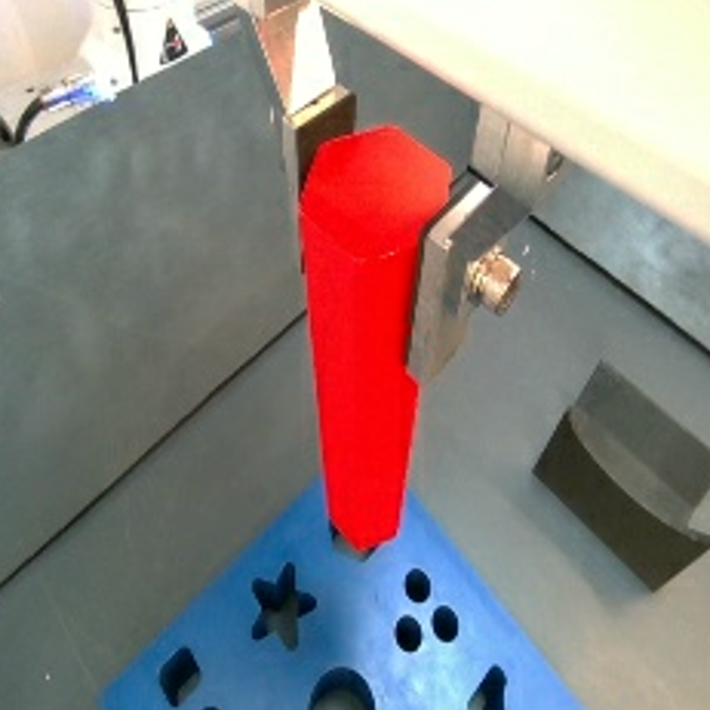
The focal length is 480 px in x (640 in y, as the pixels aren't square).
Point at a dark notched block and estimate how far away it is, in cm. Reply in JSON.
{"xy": [634, 468], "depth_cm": 44.1}
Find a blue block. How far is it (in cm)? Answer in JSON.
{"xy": [385, 659], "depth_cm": 31.9}
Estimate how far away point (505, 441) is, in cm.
45.8
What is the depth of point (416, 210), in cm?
13.2
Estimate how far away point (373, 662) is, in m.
0.318
